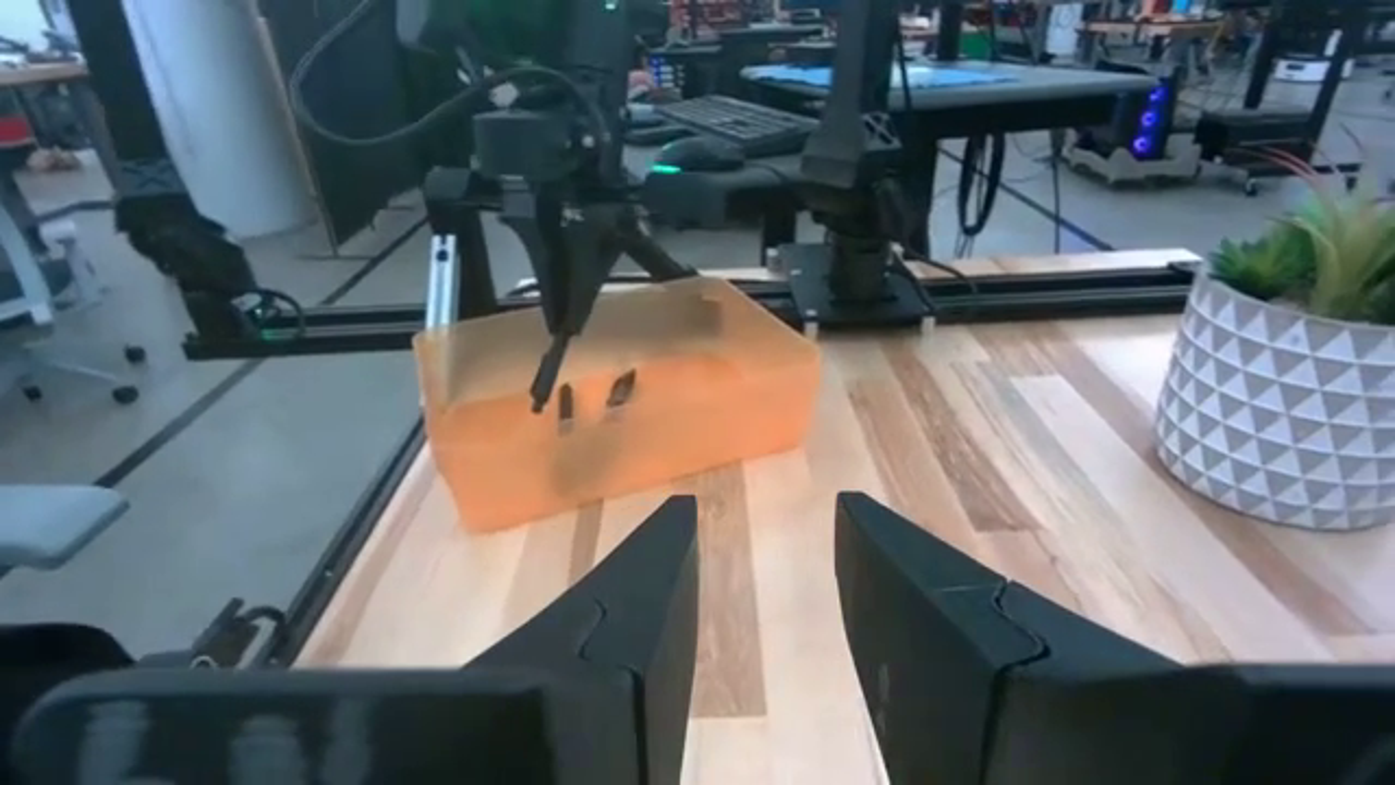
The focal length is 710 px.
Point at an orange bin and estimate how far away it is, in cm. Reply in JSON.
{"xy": [720, 406], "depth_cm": 44.6}
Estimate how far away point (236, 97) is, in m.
3.500
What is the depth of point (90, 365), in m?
2.755
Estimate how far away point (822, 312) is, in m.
0.637
